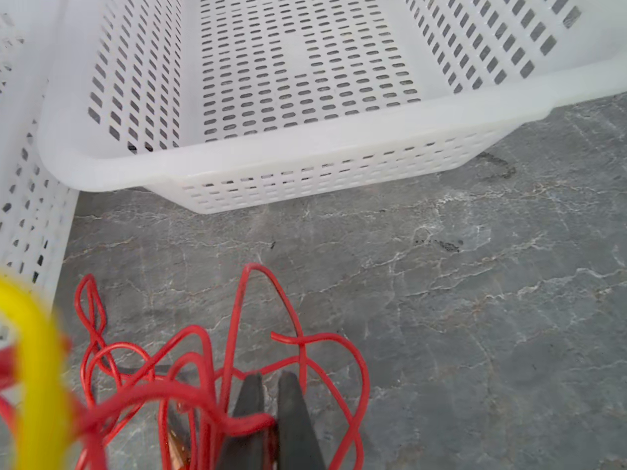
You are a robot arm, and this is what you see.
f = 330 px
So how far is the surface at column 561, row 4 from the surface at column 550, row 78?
7.2 cm
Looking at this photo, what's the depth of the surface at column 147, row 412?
18.3 cm
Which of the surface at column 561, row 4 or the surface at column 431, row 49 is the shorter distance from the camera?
The surface at column 561, row 4
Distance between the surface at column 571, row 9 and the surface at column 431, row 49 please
10.4 cm
